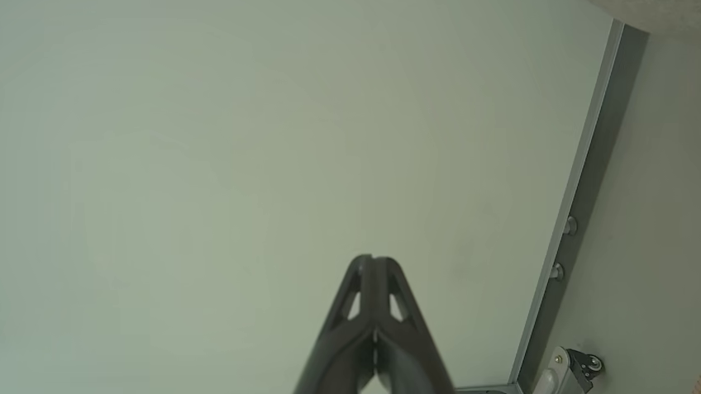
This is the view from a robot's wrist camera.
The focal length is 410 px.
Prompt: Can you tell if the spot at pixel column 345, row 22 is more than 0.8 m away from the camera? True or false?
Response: False.

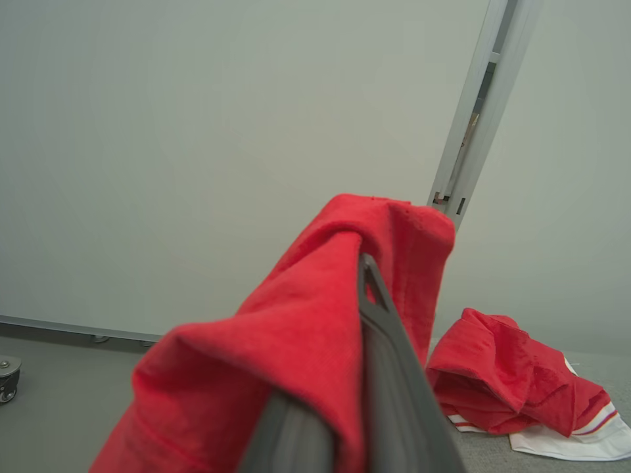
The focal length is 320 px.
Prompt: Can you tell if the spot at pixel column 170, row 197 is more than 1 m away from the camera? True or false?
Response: False.

